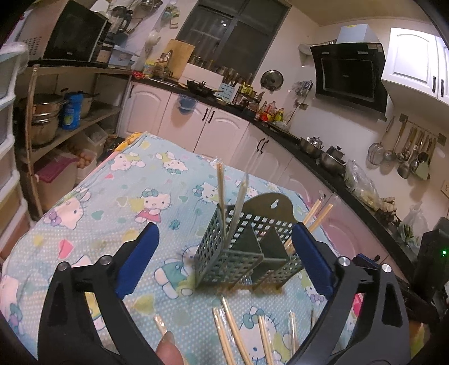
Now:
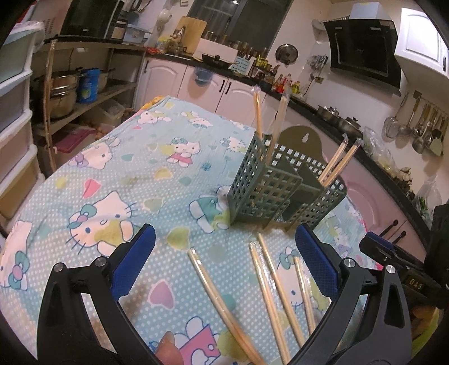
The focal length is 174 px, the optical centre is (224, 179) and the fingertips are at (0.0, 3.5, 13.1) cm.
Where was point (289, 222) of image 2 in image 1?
[255, 283]
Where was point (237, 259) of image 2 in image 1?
[200, 322]
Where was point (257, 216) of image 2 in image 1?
[221, 281]
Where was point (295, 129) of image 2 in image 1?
[262, 197]
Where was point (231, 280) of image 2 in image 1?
[193, 341]
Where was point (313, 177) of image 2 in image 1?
[280, 243]
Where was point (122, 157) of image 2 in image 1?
[92, 214]
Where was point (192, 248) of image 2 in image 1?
[157, 313]
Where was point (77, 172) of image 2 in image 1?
[51, 230]
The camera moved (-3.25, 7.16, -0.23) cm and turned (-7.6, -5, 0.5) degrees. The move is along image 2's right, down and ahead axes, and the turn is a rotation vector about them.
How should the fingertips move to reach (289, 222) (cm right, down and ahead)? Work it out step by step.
In image 1: (255, 283)
Lens distortion: too large to triangulate
Depth by eye: about 27.7 cm
Right of the camera: about 11.2 cm
Down from the camera: about 7.5 cm
From the fingertips = (right, down, depth) - fingertips = (11.2, 7.5, 27.7) - (0.0, 3.5, 13.1) = (11.2, 4.0, 14.6) cm
Between the fingers? no
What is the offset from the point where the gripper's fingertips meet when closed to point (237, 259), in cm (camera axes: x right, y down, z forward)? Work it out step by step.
In image 1: (200, 322)
Lens distortion: too large to triangulate
Depth by eye: about 20.8 cm
Right of the camera: about 1.8 cm
Down from the camera: about 10.4 cm
From the fingertips = (right, down, depth) - fingertips = (1.8, 10.4, 20.8) - (0.0, 3.5, 13.1) = (1.8, 6.9, 7.7) cm
Between the fingers? no
